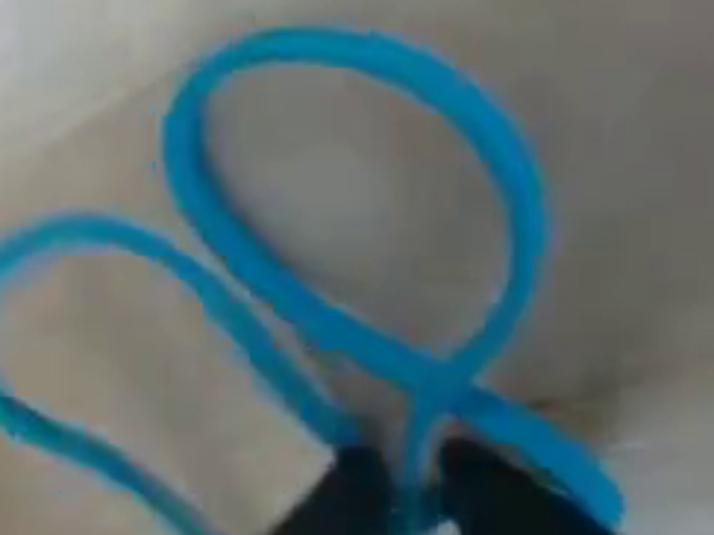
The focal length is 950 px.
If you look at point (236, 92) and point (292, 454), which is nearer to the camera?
point (236, 92)

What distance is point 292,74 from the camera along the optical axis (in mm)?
79

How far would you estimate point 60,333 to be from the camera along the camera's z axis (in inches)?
3.98

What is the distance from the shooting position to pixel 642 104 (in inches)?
2.97

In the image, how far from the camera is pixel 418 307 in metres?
0.09

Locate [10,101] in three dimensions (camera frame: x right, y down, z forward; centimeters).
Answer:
(-3.2, -1.5, 8.6)

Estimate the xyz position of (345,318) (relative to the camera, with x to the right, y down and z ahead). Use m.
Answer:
(-0.001, 0.005, 0.091)

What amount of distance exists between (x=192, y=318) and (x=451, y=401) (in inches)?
1.08

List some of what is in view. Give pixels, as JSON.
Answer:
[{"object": "twisted blue rubber band", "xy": [327, 227]}]

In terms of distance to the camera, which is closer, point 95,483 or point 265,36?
point 265,36

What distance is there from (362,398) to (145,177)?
0.099 ft

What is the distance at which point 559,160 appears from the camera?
79mm

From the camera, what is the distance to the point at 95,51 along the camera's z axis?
0.08 metres

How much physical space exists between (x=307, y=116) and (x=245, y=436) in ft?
0.13

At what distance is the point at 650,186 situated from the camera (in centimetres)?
7.9

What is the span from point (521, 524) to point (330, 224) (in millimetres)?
31

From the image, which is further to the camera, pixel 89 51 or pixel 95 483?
pixel 95 483

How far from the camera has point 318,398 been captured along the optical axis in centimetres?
9.6
